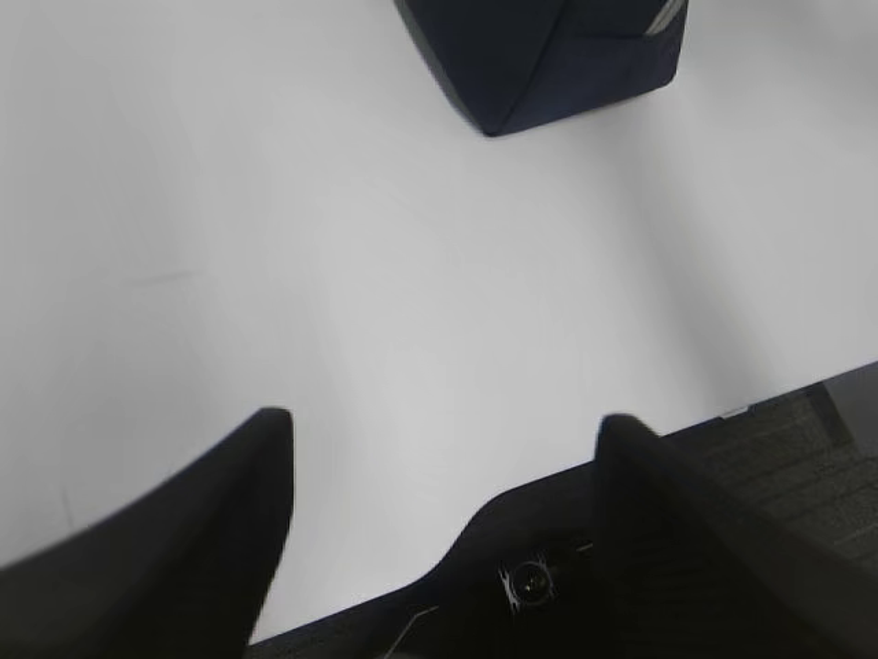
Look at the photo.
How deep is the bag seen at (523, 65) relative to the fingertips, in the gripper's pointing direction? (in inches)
12.3
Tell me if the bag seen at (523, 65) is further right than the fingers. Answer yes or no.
yes
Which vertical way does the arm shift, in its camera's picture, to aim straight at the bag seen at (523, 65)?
up
